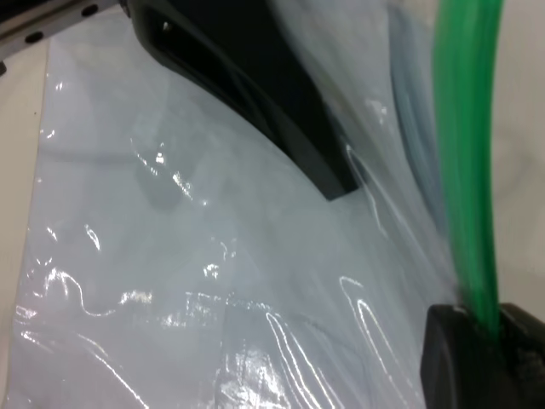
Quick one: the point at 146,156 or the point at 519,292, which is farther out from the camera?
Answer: point at 146,156
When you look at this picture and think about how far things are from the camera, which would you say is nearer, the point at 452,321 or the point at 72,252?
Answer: point at 452,321
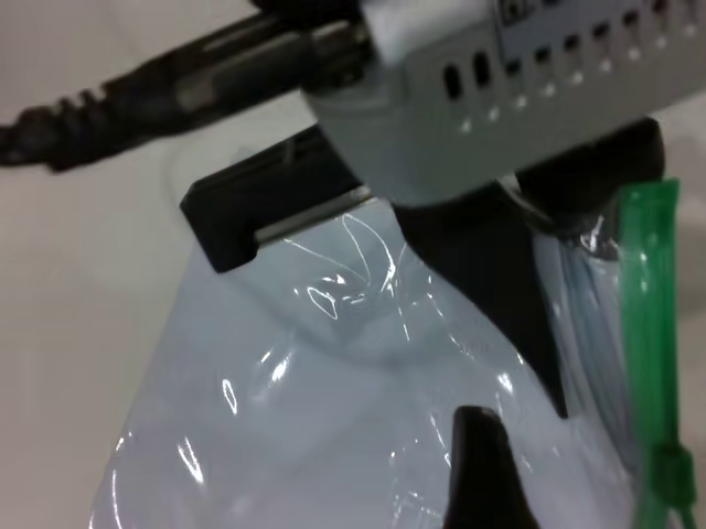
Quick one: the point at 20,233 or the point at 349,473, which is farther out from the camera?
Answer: point at 20,233
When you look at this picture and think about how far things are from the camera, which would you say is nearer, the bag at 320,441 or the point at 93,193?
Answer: bag at 320,441
